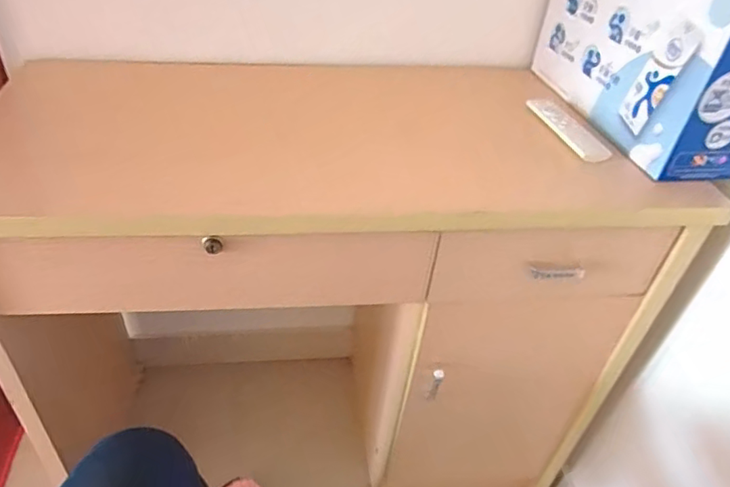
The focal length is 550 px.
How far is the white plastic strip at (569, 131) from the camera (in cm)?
68.8
